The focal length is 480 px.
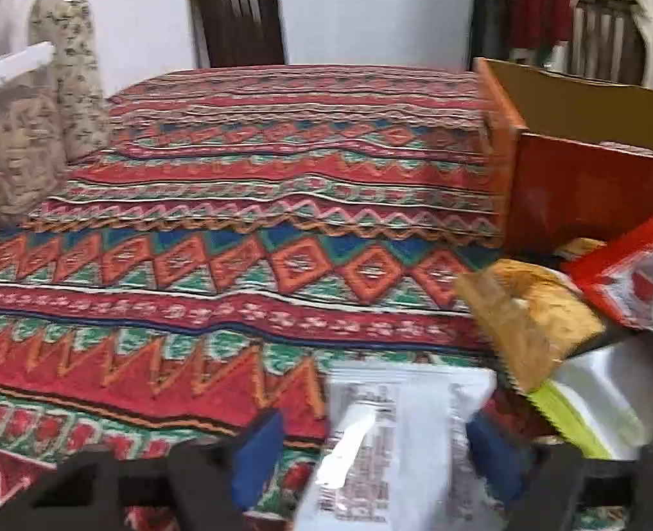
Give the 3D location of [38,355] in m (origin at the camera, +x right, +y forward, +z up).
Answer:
(-0.144, 0.203, -0.041)

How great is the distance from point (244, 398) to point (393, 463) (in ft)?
0.220

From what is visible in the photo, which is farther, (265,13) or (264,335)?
(265,13)

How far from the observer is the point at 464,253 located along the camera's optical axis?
10.09 inches

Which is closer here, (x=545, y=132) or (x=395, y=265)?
(x=395, y=265)

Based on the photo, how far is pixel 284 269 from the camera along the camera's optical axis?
0.249m

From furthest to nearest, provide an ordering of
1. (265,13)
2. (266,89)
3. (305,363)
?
(265,13) > (266,89) > (305,363)

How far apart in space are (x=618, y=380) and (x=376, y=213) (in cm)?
18.1

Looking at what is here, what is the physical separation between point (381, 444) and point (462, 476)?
28 millimetres

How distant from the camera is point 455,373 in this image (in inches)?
6.73

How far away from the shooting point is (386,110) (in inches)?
18.87

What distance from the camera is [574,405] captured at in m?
0.152

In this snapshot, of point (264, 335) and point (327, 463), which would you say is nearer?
point (327, 463)

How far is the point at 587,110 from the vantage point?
1.309 ft

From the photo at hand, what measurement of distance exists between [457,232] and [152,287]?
0.573 ft

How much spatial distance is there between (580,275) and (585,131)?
295 mm

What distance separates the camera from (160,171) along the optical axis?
374 millimetres

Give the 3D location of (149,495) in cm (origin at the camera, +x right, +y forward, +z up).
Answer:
(-3.7, 8.5, -4.5)

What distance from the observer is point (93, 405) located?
0.178m

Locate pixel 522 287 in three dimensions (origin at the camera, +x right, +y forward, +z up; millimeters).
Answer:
(80, 187, -8)

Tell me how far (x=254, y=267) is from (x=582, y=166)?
181mm

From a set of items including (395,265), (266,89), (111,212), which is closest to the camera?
(395,265)

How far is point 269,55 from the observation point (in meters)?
1.124
